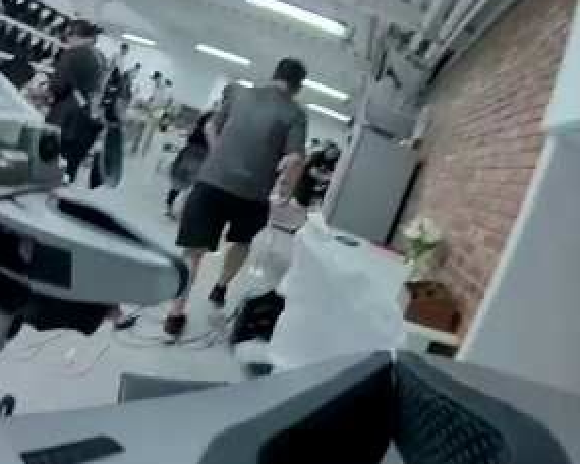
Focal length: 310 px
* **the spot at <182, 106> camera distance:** 4.10 meters.
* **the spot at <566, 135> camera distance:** 0.24 meters.
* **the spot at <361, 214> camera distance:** 2.40 meters.
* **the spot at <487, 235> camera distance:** 0.88 meters.
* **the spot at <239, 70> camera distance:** 3.87 meters.
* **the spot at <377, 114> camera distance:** 2.83 meters.
